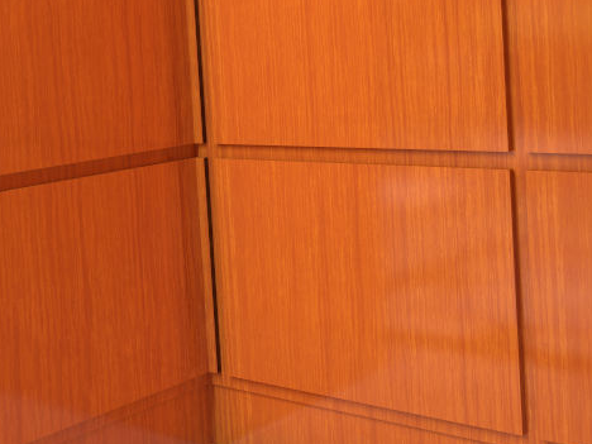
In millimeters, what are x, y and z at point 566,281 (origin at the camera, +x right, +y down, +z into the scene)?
(727, 158, 3043)

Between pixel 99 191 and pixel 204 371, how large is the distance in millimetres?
800

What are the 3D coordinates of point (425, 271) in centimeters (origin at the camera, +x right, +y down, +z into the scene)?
(38, 14, 334)

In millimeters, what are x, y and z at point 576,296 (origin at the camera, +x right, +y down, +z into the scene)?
(751, 198, 3033)

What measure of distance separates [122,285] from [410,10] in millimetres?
1289

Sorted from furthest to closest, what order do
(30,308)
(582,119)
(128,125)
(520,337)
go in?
(128,125) > (30,308) > (520,337) > (582,119)

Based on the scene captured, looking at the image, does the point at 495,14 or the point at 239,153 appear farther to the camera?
the point at 239,153

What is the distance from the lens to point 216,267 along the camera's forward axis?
3926 mm

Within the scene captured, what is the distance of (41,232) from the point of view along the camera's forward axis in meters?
3.41

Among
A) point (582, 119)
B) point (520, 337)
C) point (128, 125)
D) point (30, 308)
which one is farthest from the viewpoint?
point (128, 125)

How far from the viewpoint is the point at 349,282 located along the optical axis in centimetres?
353

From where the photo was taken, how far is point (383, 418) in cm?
356

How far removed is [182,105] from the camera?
3812 millimetres

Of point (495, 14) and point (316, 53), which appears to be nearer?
point (495, 14)

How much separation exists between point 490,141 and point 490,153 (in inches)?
1.8

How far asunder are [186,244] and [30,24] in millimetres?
962

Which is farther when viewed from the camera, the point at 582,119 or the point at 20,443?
the point at 20,443

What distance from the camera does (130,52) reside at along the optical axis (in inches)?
142

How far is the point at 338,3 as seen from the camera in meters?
3.37

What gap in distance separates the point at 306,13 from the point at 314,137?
390 millimetres

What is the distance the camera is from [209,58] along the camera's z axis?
3.76 metres

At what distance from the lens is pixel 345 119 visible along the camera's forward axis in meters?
3.43

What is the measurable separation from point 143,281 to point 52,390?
0.46 metres
